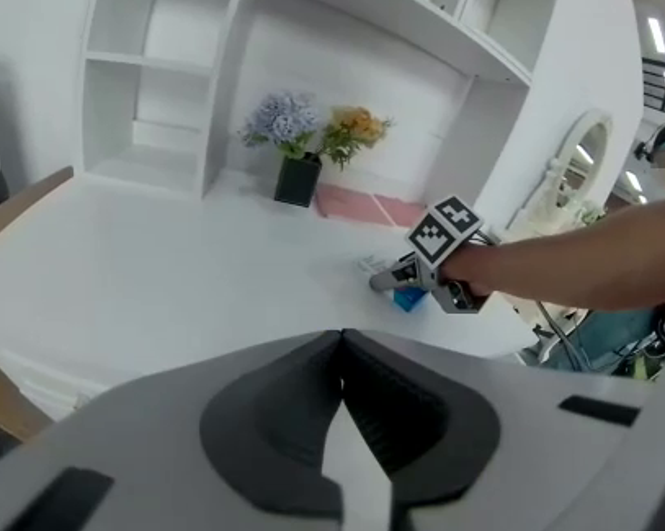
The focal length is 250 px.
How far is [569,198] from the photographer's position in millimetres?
1171

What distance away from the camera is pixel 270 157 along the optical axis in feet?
2.108

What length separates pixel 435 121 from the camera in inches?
26.90

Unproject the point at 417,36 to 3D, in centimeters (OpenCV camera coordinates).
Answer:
(22.2, -58.4, 44.5)

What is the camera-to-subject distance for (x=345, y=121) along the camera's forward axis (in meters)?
0.475

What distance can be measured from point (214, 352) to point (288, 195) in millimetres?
410

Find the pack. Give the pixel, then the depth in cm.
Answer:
(407, 293), 41.7 cm

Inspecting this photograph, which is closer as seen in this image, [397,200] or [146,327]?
[146,327]

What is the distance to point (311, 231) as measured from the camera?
0.522 m

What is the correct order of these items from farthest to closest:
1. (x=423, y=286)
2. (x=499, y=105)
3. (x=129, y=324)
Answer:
(x=499, y=105) > (x=423, y=286) > (x=129, y=324)

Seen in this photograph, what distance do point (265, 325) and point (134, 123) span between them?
662mm

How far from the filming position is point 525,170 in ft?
2.984

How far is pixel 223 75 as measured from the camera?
34.7 centimetres

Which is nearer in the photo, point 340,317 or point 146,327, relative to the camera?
point 146,327

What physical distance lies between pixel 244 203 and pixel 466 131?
2.317ft

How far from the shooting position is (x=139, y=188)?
42.0cm

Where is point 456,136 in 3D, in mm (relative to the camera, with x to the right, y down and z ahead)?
(420, -420, 690)

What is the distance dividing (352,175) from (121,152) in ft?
2.185
